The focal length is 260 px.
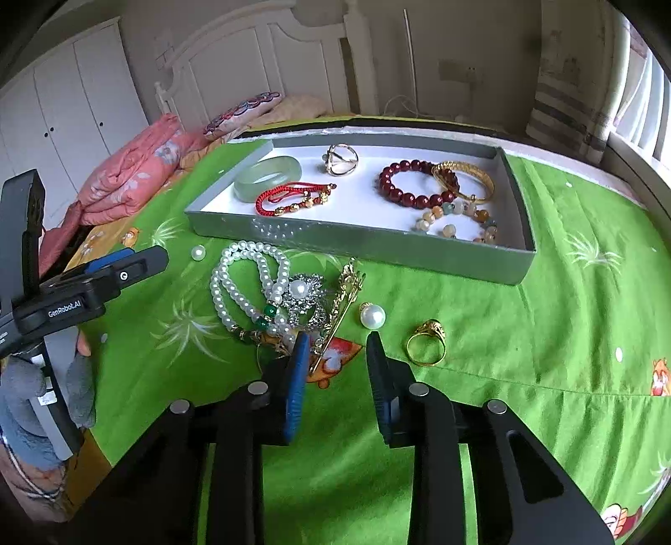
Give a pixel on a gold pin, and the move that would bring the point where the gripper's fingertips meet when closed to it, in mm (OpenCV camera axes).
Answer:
(346, 293), offset (4, -27, 21)

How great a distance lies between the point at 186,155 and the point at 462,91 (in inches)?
48.12

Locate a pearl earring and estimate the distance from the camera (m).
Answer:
(373, 316), 0.138 m

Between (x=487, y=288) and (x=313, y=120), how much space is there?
0.470m

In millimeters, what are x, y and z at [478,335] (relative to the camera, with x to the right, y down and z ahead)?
(79, 32, 127)

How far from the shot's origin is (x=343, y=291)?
0.150 metres

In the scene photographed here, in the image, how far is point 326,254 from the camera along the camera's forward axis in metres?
0.187

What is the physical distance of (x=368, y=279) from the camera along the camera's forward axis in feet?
0.547

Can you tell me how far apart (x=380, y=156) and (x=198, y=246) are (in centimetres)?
21.9

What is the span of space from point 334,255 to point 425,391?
127 mm

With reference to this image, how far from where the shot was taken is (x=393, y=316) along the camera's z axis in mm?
146

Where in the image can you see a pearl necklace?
(247, 285)

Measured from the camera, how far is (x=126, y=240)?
27.4cm

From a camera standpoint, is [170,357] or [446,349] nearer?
[446,349]

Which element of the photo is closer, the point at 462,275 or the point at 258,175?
the point at 462,275

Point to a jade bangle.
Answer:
(268, 177)

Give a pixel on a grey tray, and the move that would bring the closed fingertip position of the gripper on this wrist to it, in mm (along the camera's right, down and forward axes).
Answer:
(377,247), offset (24, -55, 33)

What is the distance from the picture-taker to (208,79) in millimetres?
1014

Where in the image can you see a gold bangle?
(463,181)

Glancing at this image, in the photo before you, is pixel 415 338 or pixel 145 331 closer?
pixel 415 338

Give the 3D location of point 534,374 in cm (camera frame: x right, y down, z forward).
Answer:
(10.7, 5.3, 10.2)

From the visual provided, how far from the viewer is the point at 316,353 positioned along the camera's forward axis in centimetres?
13.4

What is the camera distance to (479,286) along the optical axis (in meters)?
0.148
